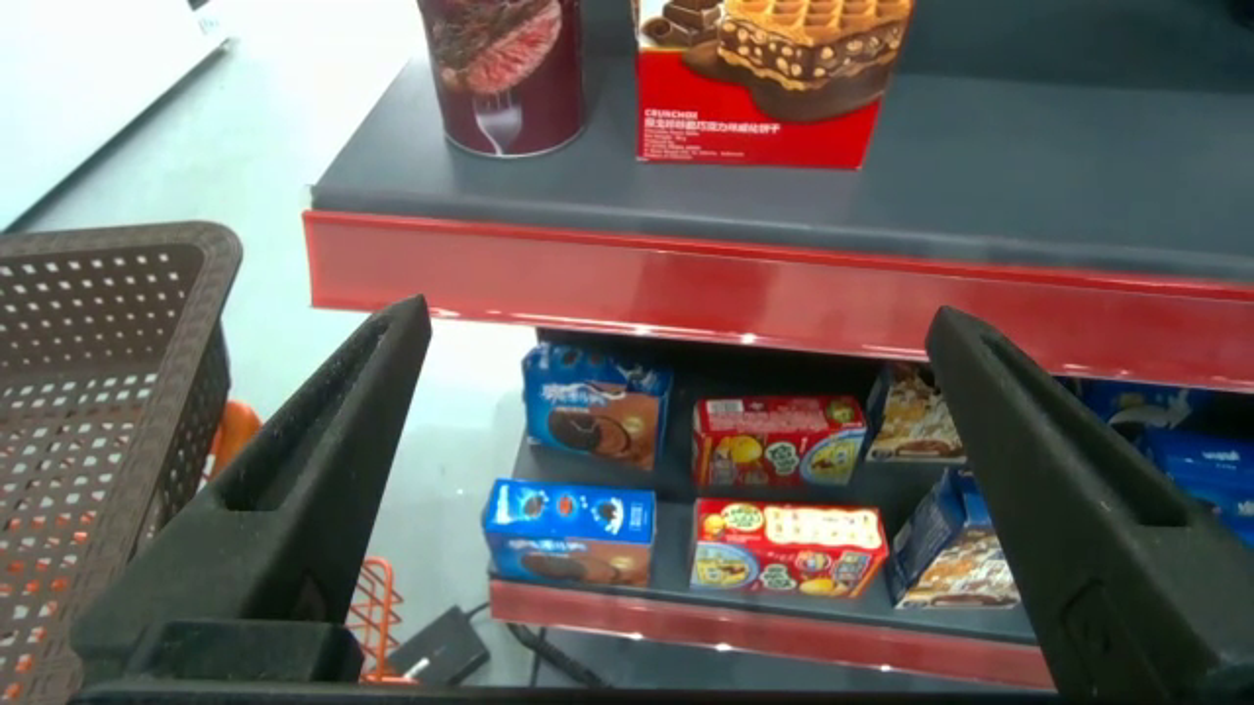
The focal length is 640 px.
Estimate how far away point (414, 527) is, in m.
1.161
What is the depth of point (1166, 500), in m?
0.080
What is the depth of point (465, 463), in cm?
124.3
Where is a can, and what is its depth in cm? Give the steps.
Pixel: (502, 42)
Edge pixels: (435, 80), (580, 73)
Size in the image = √((580 − 435)² + (80 − 73)²) = 145 px
True size ≈ 5.9 cm
Distance from the camera = focal length × true size ÷ size in the image = 640 × 5.9 ÷ 145 = 26.0 cm
